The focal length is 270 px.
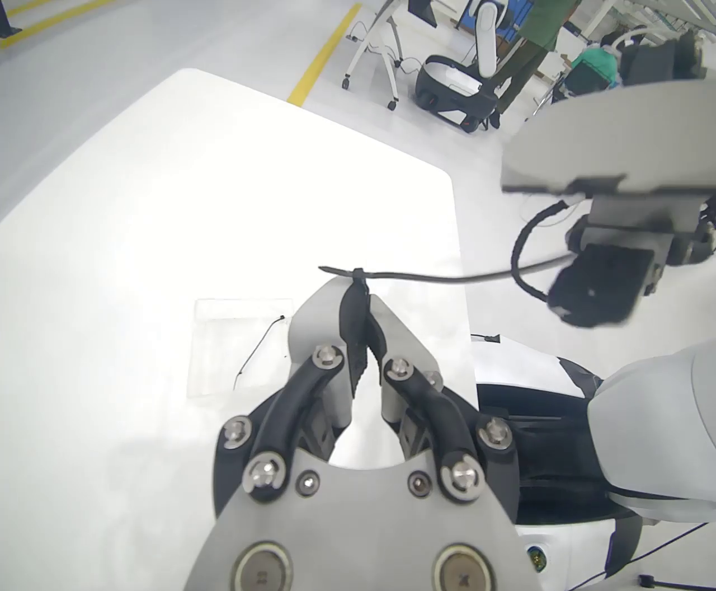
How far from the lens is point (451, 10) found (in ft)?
12.777

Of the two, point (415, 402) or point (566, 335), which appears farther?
point (566, 335)

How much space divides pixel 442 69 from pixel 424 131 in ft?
1.574

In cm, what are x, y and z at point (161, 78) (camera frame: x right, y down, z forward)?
(-115.6, -123.3, 140.7)

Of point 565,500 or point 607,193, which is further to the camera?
point 565,500

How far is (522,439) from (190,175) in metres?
0.856

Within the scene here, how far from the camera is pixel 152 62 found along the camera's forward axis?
1.445 metres

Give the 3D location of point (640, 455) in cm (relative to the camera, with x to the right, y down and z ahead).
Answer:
(37.3, 21.7, 32.3)

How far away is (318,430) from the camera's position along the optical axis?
0.272ft

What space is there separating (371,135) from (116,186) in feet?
5.782

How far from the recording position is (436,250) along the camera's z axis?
18.42 inches

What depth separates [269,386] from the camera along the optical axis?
0.897 ft

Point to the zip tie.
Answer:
[413, 277]

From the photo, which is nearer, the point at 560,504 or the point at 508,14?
the point at 560,504

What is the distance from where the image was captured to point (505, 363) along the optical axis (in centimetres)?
74.5

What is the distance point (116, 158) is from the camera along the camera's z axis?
33.3cm

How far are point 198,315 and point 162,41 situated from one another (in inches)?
94.25

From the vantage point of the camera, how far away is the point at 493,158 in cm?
222.8
